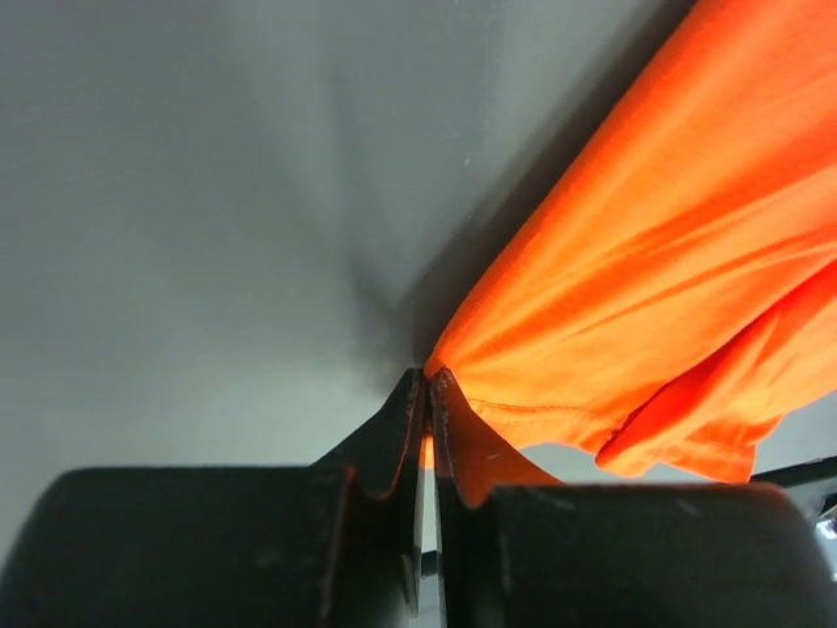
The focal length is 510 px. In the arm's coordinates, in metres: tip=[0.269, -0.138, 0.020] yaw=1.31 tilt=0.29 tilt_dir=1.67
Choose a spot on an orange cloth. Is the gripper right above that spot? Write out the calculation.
Orange cloth: at (651, 321)
Spot straight below the gripper: (419, 353)
Gap right in the image ≈ 0.076 m
Gap up in the image ≈ 0.001 m
Image right, in the arm's axes = (cos(yaw), sin(yaw)) = (cos(1.31), sin(1.31)) = (0.258, 0.966)
Image up, in the arm's axes = (-sin(yaw), cos(yaw)) = (-0.966, 0.258)
Move = gap right × image right + gap up × image up = 0.076 × (0.258, 0.966) + 0.001 × (-0.966, 0.258) = (0.019, 0.074) m
Target = tip + move = (0.269, -0.138) + (0.019, 0.074) = (0.288, -0.064) m
Distance to move = √(0.019² + 0.074²) = 0.076 m
Lined up (within 0.02 m)? 0.076 ≥ 0.02, so no
